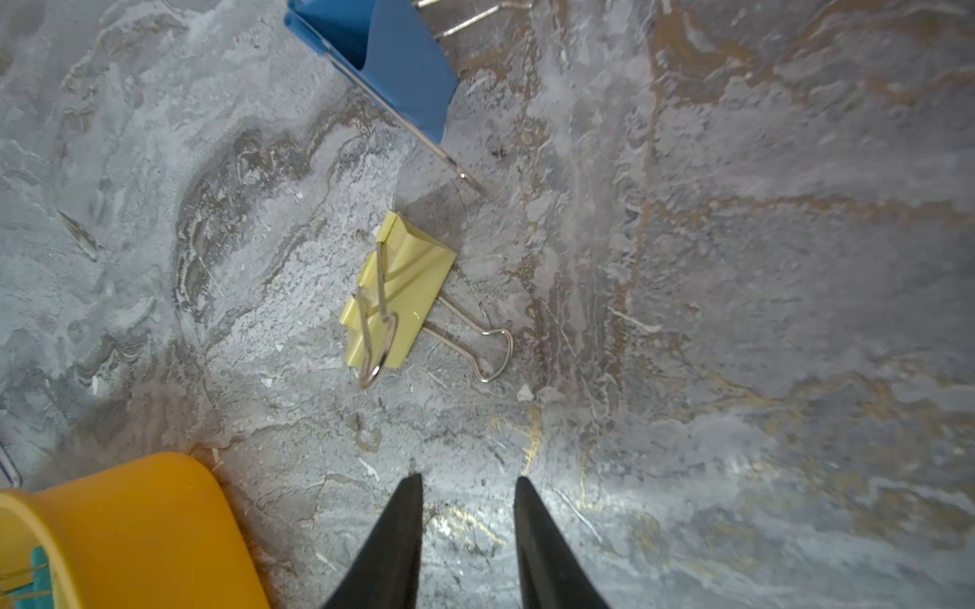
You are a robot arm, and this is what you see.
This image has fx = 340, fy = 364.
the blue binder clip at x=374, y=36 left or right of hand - left
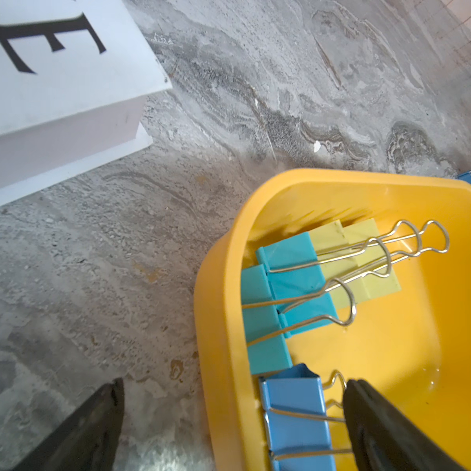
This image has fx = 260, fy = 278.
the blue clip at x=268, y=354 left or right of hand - right
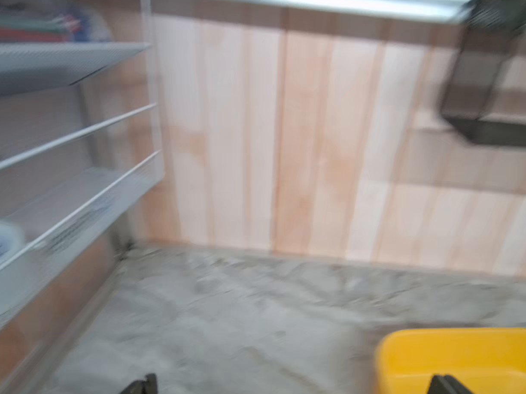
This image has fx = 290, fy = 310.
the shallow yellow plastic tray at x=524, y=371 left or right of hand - right
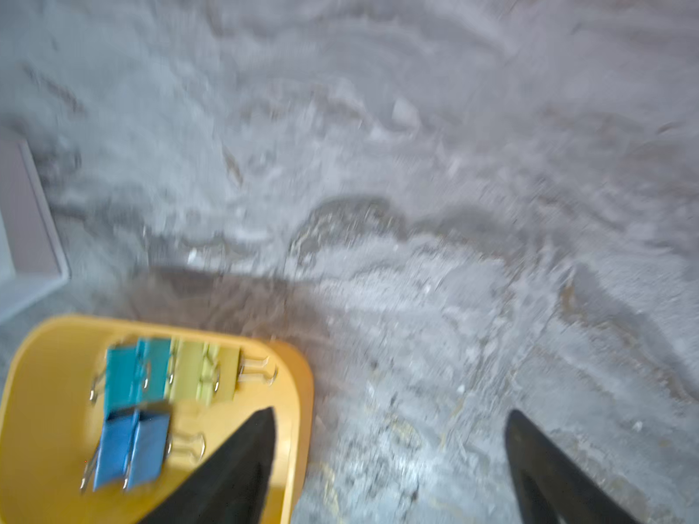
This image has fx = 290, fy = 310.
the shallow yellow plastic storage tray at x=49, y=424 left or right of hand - left
